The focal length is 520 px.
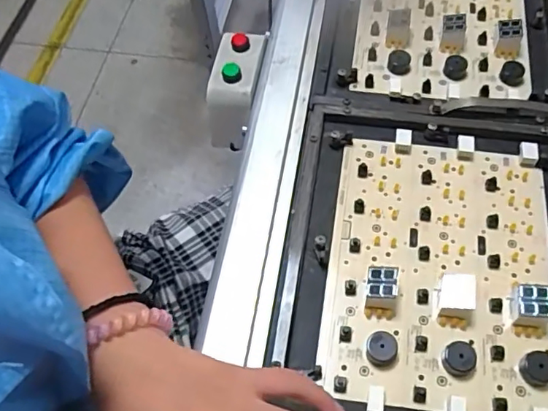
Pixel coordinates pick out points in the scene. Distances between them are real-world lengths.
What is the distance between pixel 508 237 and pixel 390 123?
0.452ft

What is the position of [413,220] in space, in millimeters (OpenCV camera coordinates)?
(111, 12, 400)

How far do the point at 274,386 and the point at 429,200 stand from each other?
0.194m

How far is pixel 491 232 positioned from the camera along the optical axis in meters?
0.390

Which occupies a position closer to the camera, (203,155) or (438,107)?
(438,107)

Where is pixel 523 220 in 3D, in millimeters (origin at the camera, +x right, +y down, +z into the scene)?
(199, 12, 393)

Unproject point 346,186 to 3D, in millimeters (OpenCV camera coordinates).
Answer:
(61, -16, 421)

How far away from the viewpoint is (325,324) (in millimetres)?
366

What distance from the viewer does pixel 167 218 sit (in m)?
0.679

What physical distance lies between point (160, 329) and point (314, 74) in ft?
0.880

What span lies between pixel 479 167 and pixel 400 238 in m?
0.097

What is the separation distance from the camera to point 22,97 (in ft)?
1.281

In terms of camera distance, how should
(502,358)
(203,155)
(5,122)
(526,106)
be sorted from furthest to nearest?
(203,155), (526,106), (5,122), (502,358)

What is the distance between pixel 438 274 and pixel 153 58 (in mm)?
1380

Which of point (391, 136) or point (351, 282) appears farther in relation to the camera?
point (391, 136)

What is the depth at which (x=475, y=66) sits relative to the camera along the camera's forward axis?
0.473m

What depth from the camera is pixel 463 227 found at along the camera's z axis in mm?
394

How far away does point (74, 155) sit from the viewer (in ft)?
1.383

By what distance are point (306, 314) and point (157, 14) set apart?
5.010 feet

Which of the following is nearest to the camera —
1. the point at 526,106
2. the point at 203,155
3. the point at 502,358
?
the point at 502,358

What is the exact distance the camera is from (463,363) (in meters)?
0.333

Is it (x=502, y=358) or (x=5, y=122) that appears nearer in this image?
(x=502, y=358)

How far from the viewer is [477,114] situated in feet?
1.421
